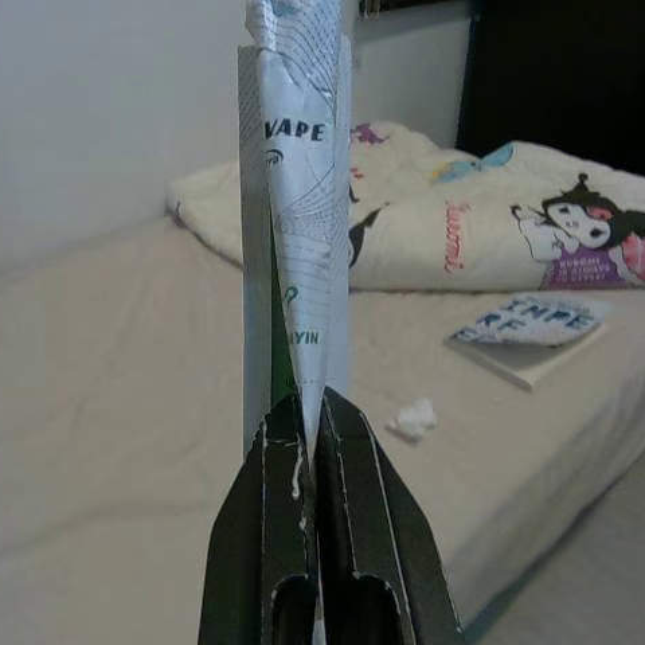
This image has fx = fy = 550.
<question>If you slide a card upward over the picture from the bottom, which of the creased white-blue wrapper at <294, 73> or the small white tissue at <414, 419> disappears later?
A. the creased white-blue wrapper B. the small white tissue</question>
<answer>A.</answer>
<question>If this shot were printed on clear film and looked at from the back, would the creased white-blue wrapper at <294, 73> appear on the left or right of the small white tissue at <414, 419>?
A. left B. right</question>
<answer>B.</answer>
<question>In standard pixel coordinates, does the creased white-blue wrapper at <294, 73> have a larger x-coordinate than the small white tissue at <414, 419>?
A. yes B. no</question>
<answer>B.</answer>
